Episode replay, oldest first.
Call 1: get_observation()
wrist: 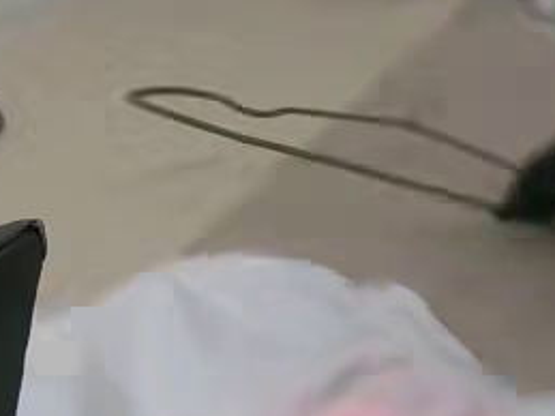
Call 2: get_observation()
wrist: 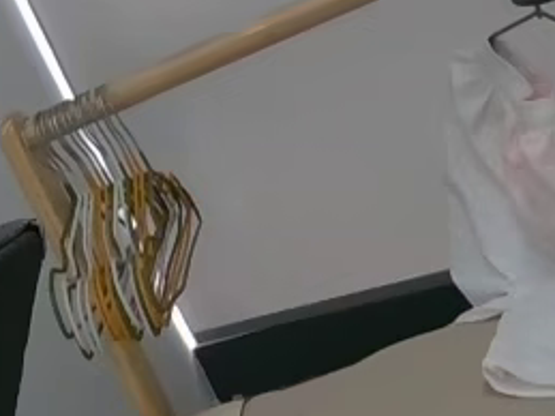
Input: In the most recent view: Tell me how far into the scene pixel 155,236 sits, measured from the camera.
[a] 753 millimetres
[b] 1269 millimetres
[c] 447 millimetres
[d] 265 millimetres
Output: a
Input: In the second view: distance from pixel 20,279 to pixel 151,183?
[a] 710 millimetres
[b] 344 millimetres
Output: a
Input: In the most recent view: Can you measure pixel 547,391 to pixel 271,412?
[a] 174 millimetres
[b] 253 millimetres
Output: b
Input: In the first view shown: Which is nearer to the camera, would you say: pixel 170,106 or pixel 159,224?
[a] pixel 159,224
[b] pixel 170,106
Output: a
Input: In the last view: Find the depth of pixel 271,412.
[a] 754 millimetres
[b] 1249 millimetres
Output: a
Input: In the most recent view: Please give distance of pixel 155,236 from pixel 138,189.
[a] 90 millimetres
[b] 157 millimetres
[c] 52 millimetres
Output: c
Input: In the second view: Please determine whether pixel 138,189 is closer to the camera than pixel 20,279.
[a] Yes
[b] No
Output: b
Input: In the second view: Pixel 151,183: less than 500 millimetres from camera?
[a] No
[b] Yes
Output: a
